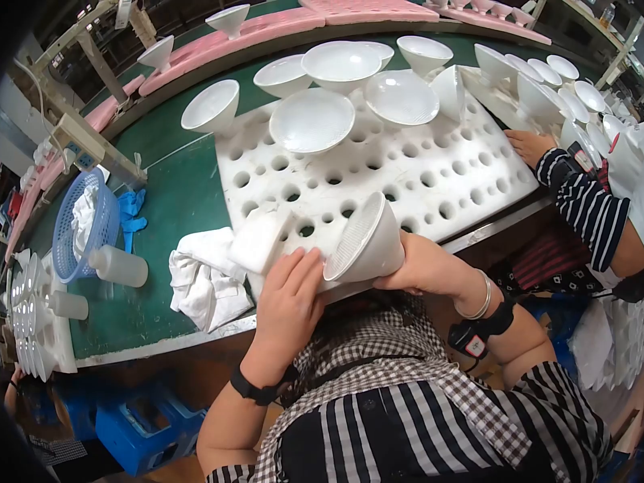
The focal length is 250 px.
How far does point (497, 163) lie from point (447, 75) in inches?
7.38

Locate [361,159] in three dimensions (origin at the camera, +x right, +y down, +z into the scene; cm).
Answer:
(6.3, -13.4, 38.2)

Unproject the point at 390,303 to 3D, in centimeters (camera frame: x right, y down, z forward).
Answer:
(14.6, 13.4, 50.9)

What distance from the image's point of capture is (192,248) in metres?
0.351

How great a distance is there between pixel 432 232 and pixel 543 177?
240 mm

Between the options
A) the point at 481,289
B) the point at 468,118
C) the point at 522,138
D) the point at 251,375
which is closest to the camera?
the point at 481,289

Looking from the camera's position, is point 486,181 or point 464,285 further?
point 486,181

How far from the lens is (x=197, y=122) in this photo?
0.342 metres

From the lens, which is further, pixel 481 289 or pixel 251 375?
pixel 251 375

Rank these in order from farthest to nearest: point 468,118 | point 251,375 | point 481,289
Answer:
point 468,118 → point 251,375 → point 481,289

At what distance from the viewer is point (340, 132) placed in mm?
297

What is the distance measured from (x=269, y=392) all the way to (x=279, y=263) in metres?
0.183

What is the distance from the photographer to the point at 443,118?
392mm

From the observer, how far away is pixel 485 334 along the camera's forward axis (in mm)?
255

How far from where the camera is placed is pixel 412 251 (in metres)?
0.275

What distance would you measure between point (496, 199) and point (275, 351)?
42.1 cm

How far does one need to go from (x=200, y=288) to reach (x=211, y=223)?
0.399 feet

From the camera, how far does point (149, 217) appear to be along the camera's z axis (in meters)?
0.430

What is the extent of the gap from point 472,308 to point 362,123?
0.350 meters

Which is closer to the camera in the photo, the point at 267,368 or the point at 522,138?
the point at 267,368

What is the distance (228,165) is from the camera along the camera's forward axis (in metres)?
0.399

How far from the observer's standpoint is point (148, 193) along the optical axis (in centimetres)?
44.6

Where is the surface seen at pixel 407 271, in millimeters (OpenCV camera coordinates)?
(95, 34, 262)
